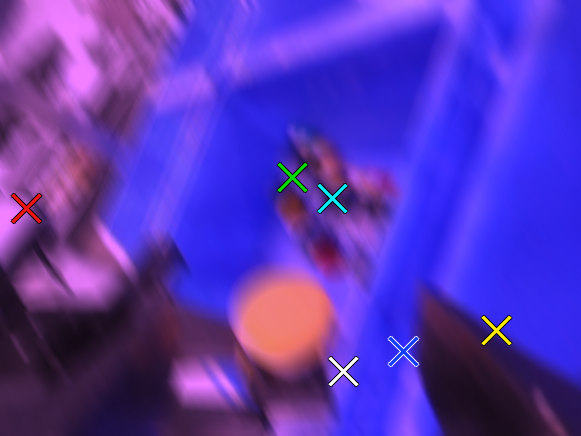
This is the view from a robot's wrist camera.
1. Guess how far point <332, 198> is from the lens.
about 528mm
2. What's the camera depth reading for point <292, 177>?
about 618mm
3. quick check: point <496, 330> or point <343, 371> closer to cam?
point <496, 330>
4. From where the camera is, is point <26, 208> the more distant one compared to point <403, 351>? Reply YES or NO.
NO
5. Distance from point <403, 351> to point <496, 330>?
about 69mm
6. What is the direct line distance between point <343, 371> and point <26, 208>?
about 190mm
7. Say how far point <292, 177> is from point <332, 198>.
about 106mm
